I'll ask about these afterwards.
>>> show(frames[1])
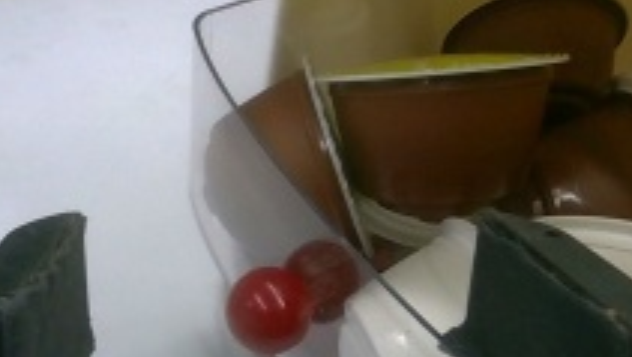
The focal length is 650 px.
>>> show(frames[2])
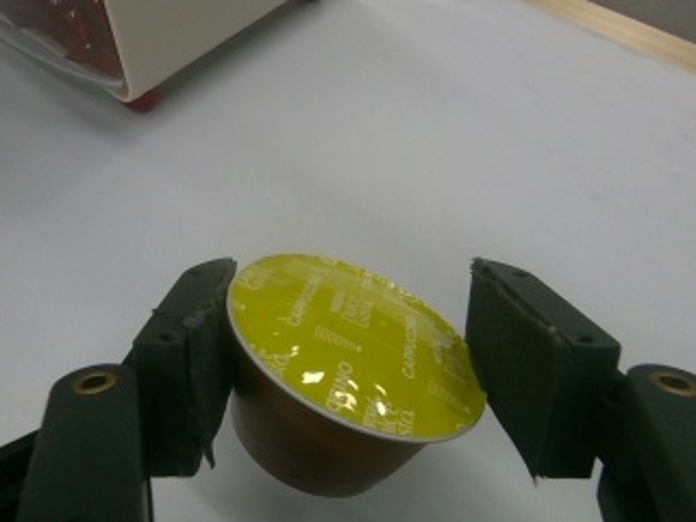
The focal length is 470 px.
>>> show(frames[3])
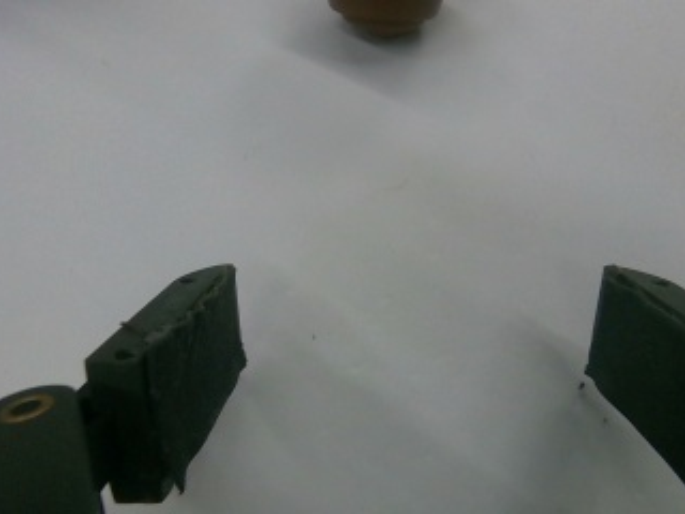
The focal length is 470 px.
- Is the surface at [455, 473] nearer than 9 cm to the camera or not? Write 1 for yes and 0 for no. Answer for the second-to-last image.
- 0
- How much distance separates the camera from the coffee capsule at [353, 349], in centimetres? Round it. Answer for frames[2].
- It's roughly 9 cm from the lens.
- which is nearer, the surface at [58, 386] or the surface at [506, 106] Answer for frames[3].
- The surface at [58, 386] is the nearer one.
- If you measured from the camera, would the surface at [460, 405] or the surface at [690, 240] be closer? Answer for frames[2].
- The surface at [460, 405].
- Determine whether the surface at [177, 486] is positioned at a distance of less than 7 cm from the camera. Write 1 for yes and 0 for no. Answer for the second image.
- 0
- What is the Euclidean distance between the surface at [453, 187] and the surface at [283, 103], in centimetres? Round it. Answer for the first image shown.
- About 5 cm apart.
